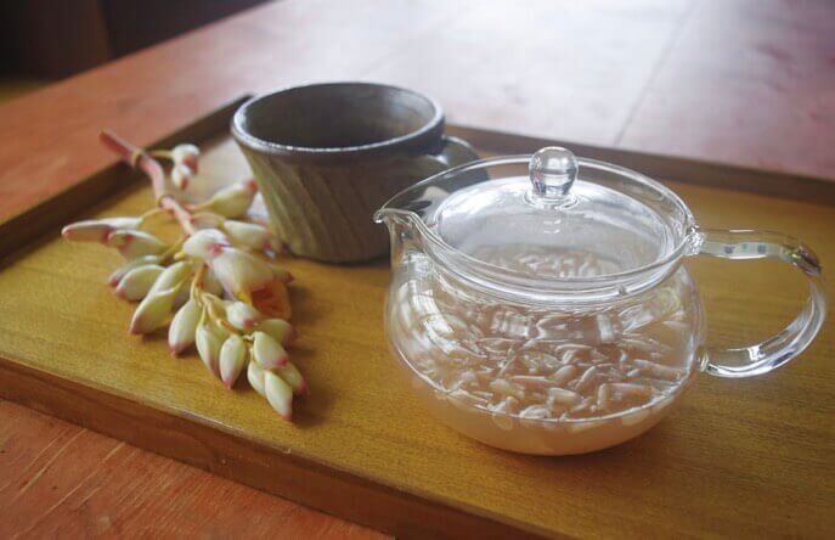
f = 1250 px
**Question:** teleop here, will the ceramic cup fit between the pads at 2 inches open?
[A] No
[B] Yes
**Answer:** A

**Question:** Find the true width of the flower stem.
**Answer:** 0.3 inches.

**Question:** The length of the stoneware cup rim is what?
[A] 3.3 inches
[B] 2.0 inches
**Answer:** A

